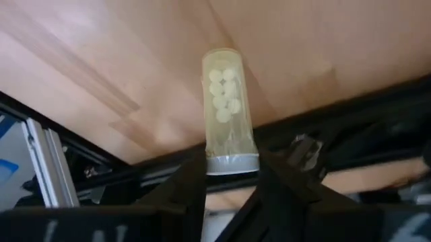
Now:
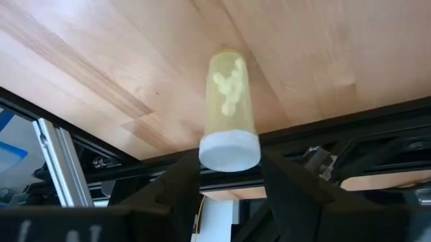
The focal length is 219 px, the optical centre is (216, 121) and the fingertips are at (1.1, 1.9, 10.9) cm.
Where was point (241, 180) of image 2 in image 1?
[238, 180]
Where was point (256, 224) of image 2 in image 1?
[244, 216]
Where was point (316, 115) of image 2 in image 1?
[301, 105]
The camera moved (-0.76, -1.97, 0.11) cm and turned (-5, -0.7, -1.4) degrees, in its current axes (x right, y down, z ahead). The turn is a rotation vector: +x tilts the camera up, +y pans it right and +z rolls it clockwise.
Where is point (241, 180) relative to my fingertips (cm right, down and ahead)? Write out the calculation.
In image 1: (238, 180)
Lens distortion: small
Without the rotation = (238, 180) rotated by (5, 0.7, 1.4) degrees = (239, 161)
Shift in y = 161 - 180 = -19 px
Pixels from centre = 161 - 121 = 40 px
Depth = (focal length * move down - pixels from centre * move ahead) / shift = (219 * (-1.97) - 40 * 0.11) / (-19) = (-431.43 - 4.4) / (-19) = -435.83 / (-19) = 22.9 cm
Right of the camera = (x - centre x) * depth / focal length = (241 - 216) * 22.9 / 219 = 2.6 cm
Down from the camera = (y - centre y) * depth / focal length = (180 - 121) * 22.9 / 219 = 6.2 cm
Offset = (right, down, depth) - fingertips = (2.6, 6.2, 22.9) - (1.1, 1.9, 10.9) = (1.5, 4.3, 12.0) cm
Between the fingers? no
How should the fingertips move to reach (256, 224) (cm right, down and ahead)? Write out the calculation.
In image 1: (244, 216)
Lens distortion: small
Without the rotation = (244, 216) rotated by (5, 0.7, 1.4) degrees = (244, 195)
Shift in y = 195 - 224 = -29 px
Pixels from centre = 195 - 121 = 74 px
Depth = (focal length * move down - pixels from centre * move ahead) / shift = (219 * (-1.97) - 74 * 0.11) / (-29) = (-431.43 - 8.14) / (-29) = -439.57 / (-29) = 15.2 cm
Right of the camera = (x - centre x) * depth / focal length = (256 - 216) * 15.2 / 219 = 2.8 cm
Down from the camera = (y - centre y) * depth / focal length = (224 - 121) * 15.2 / 219 = 7.1 cm
Offset = (right, down, depth) - fingertips = (2.8, 7.1, 15.2) - (1.1, 1.9, 10.9) = (1.7, 5.2, 4.3) cm
Between the fingers? no
